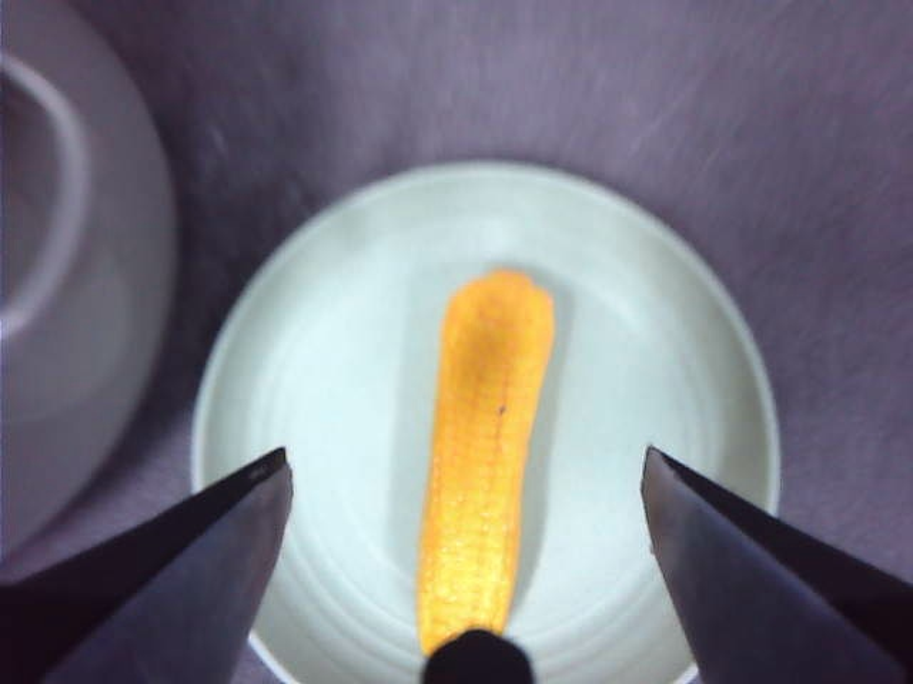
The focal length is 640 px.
Along the approach axis only, how far from the fingertips to the plate at (x=321, y=369)?
0.12 m

State the lateral offset of the plate at (x=321, y=369) with respect to the gripper tips.
left 0.06 m

how much to nudge the hand left or right for the corn at (x=500, y=327)
right 0.01 m

How far must you still advance to be level with the corn at (x=500, y=327)?
0.09 m

